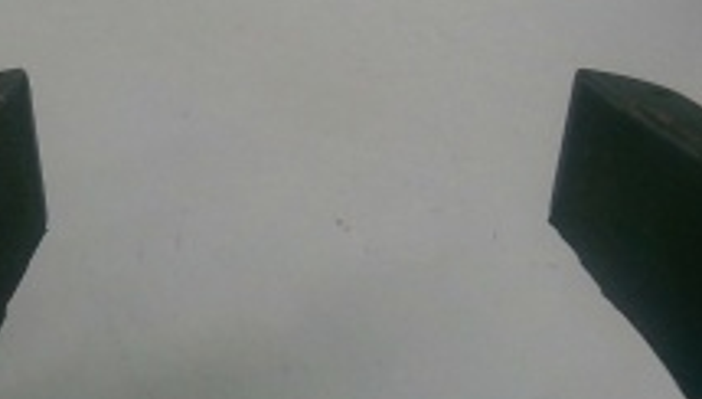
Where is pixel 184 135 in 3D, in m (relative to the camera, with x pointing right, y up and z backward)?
(-0.047, 0.018, -0.193)

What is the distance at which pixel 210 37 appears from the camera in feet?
0.731

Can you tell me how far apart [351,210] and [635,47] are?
0.150 m

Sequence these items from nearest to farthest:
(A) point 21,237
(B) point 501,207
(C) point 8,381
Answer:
(A) point 21,237
(C) point 8,381
(B) point 501,207

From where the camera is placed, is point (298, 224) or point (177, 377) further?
point (298, 224)

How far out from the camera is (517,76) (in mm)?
248

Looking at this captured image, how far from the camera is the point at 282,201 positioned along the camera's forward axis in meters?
0.187

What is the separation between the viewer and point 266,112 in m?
0.207

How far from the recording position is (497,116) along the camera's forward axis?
0.232 metres

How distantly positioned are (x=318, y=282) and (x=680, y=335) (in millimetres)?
97

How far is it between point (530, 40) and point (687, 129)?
183mm

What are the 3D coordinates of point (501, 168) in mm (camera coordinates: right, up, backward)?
(44, 10, -217)

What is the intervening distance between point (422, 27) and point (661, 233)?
0.578 feet

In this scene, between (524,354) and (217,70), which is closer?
(524,354)

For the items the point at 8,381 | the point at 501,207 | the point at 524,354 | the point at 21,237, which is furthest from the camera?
the point at 501,207

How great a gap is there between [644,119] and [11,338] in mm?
126

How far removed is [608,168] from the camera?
0.324 feet

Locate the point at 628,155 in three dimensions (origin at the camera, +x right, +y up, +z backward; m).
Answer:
(0.035, 0.006, -0.095)

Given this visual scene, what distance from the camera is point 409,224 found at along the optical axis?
19.3 centimetres

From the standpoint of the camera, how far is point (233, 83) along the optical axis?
0.212m

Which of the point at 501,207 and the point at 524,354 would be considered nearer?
the point at 524,354

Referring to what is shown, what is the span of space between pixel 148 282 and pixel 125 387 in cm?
2.6

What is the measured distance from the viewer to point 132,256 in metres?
0.164
